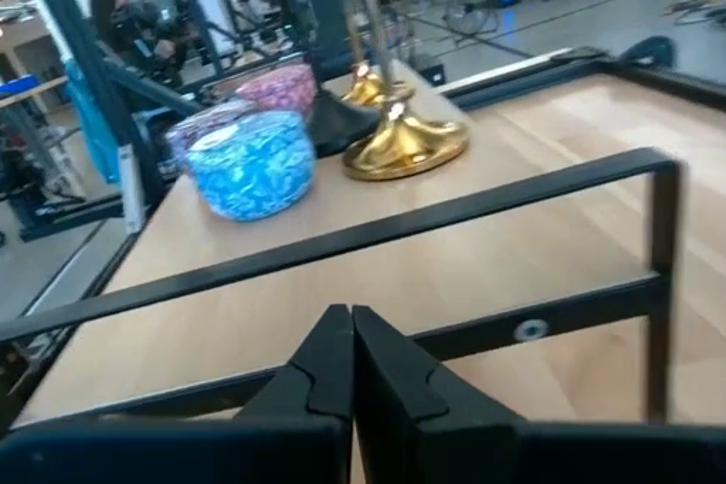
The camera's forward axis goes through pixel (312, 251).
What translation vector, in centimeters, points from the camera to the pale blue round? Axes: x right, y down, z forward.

(-2.6, -4.1, 21.1)

